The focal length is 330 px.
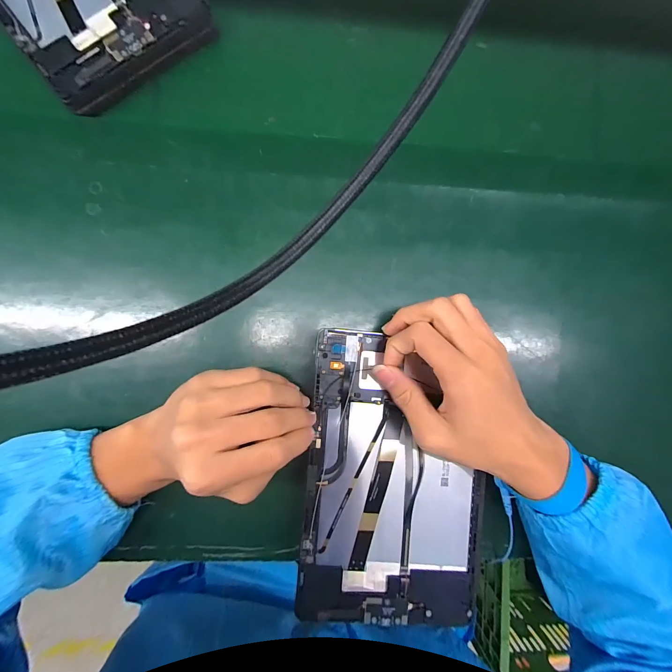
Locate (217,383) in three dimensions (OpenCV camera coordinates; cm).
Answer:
(-8.1, 3.2, 22.3)

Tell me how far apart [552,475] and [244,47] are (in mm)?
467

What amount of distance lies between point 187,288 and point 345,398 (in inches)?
6.89

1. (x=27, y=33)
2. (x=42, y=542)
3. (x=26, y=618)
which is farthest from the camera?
(x=26, y=618)

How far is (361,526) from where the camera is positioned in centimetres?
27.8

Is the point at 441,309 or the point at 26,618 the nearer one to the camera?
the point at 441,309

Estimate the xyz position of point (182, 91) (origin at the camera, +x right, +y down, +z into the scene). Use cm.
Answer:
(-14.9, -23.7, 31.6)

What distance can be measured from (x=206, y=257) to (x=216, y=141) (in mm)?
115

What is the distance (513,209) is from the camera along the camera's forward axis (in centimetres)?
32.2

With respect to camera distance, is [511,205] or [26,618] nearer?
[511,205]

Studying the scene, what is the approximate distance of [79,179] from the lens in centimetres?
29.4

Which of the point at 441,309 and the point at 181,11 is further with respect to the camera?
the point at 181,11

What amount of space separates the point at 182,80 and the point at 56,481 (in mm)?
363

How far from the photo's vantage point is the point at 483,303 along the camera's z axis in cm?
32.2

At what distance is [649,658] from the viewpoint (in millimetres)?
256

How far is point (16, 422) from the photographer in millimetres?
281

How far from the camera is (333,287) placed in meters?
0.309

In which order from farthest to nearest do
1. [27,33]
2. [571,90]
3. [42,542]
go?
1. [571,90]
2. [27,33]
3. [42,542]

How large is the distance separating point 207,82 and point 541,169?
34.4 cm

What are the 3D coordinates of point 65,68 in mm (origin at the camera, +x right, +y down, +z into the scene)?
(-230, -227, 277)

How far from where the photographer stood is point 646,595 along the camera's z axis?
0.769 ft

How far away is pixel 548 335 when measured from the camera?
1.050 feet

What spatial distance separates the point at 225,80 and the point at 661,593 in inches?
22.09
